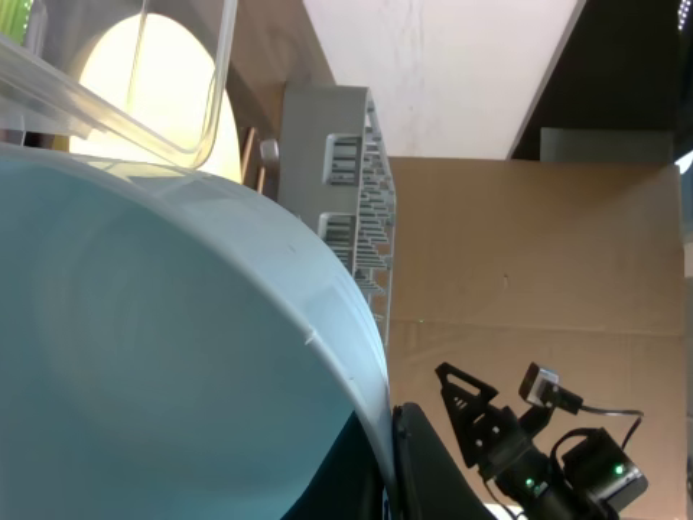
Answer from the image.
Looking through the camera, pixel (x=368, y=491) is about 0.060 metres away.
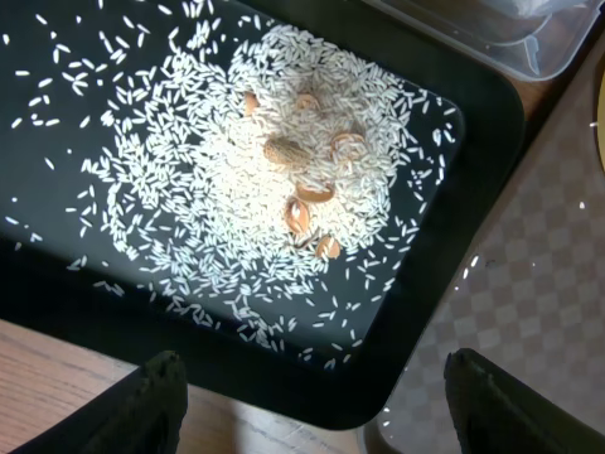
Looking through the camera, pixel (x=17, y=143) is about 0.209 metres away.
